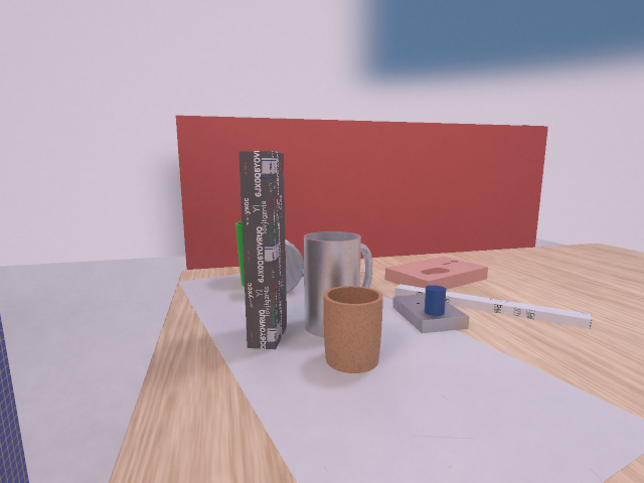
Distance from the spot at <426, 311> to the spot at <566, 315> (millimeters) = 170 mm
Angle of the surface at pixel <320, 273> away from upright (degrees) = 0 degrees
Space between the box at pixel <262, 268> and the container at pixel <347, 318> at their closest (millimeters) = 52 mm
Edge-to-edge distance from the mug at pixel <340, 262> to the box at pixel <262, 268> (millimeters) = 21 mm
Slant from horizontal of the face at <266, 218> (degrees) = 90 degrees
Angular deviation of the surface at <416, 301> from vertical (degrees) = 90 degrees
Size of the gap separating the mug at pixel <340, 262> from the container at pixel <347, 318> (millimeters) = 23 mm
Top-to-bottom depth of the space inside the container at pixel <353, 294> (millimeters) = 59 mm
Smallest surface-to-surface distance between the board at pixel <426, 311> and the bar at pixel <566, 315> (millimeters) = 9 mm
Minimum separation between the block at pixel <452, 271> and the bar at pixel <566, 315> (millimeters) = 7 mm
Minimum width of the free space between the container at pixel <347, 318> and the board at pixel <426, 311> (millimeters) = 77 mm
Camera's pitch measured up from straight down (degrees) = 79 degrees
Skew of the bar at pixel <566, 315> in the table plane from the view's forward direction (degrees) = 60 degrees
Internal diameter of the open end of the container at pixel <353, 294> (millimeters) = 49 mm
